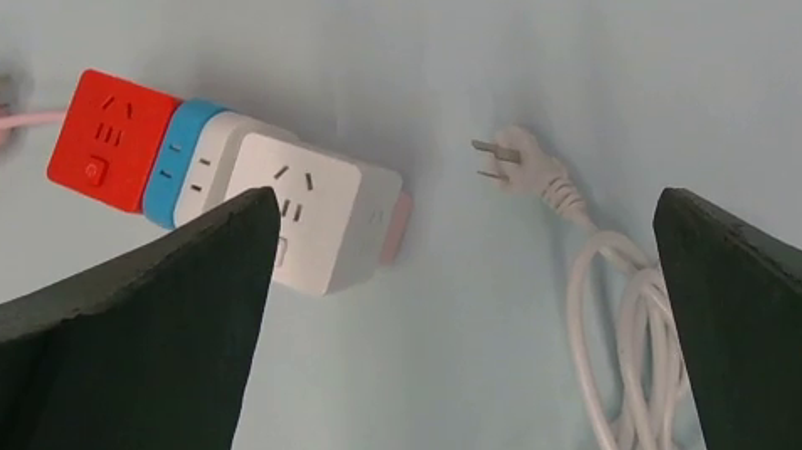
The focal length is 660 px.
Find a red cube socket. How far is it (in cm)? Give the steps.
Pixel: (116, 120)
Endpoints: (90, 196), (132, 83)
Span in pixels = √((132 - 90)² + (196 - 83)²) = 121 px
Physical span ≈ 5.9 cm
Depth = focal length · physical span / span in pixels = 660 · 5.9 / 121 = 32.2 cm
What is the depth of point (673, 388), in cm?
30.8
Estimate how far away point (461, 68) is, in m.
0.37
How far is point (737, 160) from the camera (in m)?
0.33
